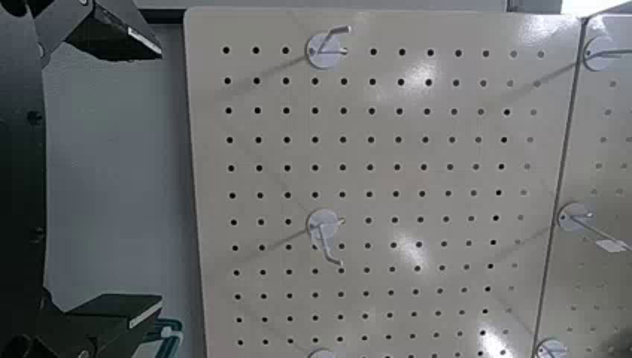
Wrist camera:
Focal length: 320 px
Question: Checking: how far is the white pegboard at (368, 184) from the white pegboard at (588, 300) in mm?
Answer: 310

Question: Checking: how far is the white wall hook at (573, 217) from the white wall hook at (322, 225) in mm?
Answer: 286

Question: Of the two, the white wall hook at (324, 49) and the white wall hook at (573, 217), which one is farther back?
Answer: white wall hook at (573, 217)

